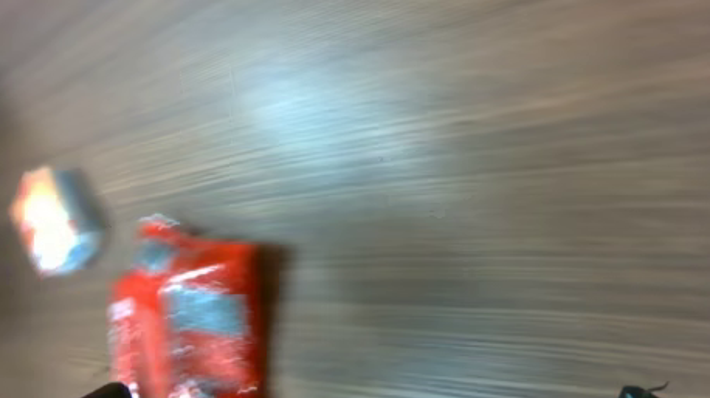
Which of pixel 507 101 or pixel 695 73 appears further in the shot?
pixel 507 101

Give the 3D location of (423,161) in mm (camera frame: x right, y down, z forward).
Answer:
(35, -18, 251)

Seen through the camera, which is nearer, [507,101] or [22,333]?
[507,101]

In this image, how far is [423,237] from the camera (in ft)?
0.829

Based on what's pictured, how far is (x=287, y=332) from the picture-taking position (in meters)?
0.307

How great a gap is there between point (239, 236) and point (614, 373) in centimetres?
22.6

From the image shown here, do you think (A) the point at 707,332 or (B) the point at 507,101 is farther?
(B) the point at 507,101

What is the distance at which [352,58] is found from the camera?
271mm

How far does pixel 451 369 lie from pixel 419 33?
0.551 ft

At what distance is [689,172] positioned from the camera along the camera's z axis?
189 mm

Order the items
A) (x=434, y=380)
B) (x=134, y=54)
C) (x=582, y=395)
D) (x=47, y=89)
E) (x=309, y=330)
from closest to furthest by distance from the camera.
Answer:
(x=582, y=395), (x=434, y=380), (x=309, y=330), (x=134, y=54), (x=47, y=89)

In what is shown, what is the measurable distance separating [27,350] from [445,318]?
457 mm

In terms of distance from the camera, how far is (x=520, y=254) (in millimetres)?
226

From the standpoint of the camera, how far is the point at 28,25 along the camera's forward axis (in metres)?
0.456

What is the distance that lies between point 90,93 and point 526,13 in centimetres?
34.2

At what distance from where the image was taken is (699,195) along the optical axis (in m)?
0.187

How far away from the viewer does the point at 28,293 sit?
1.606ft

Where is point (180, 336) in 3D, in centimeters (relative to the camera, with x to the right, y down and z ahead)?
(-11.2, 8.9, 32.3)

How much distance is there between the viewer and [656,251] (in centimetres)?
19.6

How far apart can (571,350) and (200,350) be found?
0.219 metres

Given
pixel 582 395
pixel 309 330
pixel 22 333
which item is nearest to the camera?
pixel 582 395

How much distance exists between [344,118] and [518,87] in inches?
3.70

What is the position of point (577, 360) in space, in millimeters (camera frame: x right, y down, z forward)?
(98, 71, 214)
